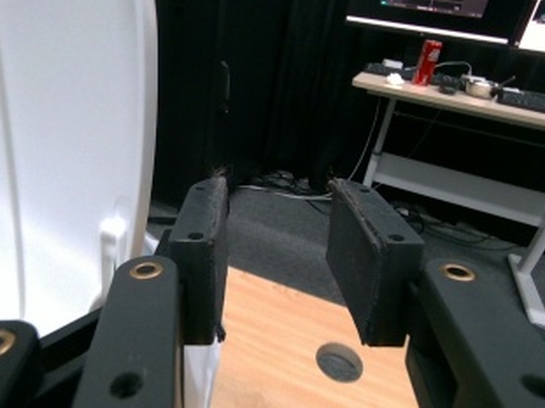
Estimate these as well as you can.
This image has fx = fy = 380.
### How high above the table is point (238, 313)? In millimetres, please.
about 0 millimetres

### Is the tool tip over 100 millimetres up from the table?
yes

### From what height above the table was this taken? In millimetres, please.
about 326 millimetres

